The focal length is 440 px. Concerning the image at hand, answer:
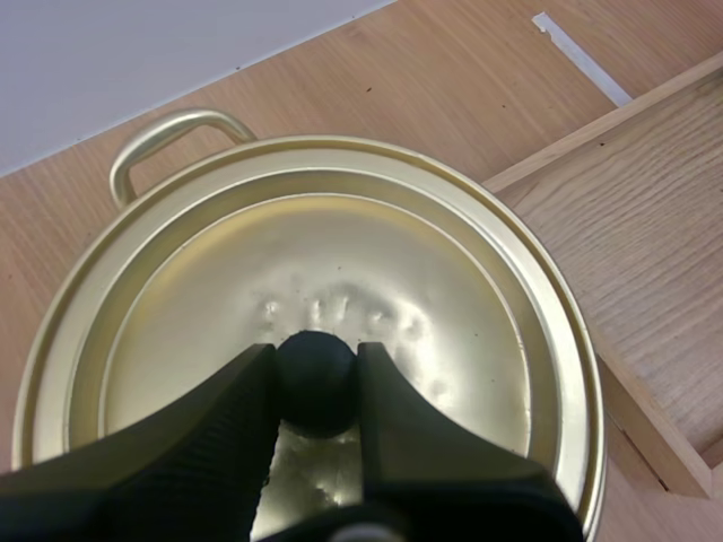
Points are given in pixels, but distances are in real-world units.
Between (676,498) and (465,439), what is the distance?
6.90 inches

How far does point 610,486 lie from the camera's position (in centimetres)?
18.4

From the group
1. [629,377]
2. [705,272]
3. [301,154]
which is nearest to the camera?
[301,154]

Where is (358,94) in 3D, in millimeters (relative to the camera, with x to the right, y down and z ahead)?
(-6, -100, 250)

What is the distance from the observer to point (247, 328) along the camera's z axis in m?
0.127

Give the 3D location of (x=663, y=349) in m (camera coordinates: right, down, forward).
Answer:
(0.134, 0.036, 0.199)

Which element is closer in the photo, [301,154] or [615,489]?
[301,154]

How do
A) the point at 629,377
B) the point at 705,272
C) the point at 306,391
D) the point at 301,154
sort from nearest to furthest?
the point at 306,391
the point at 301,154
the point at 629,377
the point at 705,272

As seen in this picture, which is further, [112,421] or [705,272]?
[705,272]

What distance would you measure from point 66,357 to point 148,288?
27 mm

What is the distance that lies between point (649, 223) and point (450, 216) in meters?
0.143

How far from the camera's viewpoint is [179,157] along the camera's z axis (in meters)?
0.230

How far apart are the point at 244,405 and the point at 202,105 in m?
0.201

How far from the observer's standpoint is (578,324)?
132 mm

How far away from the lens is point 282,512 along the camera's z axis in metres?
0.118

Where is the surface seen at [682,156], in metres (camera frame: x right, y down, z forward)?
(0.169, -0.062, 0.235)

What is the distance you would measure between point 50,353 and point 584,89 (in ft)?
0.931

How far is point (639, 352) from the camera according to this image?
198 mm

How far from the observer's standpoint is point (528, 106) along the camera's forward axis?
9.85 inches

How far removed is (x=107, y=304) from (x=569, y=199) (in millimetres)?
207

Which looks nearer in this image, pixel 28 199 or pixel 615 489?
pixel 615 489

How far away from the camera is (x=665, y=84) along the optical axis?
0.800ft

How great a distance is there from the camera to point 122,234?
0.127 m
